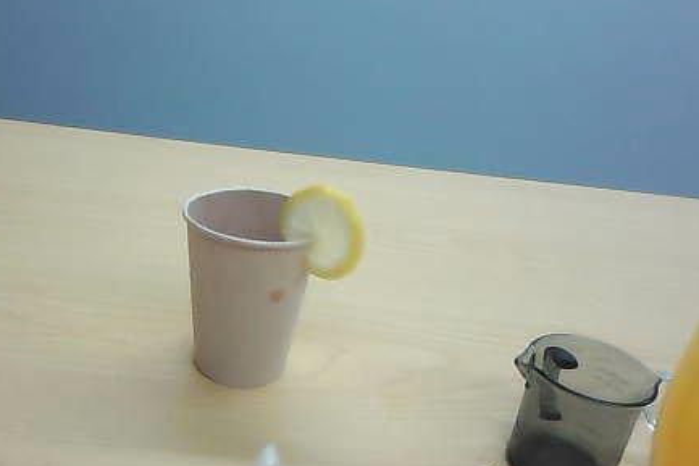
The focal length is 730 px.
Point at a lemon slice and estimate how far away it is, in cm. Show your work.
Location: (326, 231)
Opposite edges: (299, 191), (354, 268)
Size in the image = √((354 - 299)² + (268 - 191)²) = 95 px
Real size ≈ 4.7 cm
Distance from the camera = focal length · real size / size in the image = 730 · 4.7 / 95 = 36.1 cm
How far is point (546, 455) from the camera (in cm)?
35.0
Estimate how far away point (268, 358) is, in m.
0.40
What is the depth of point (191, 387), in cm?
39.8
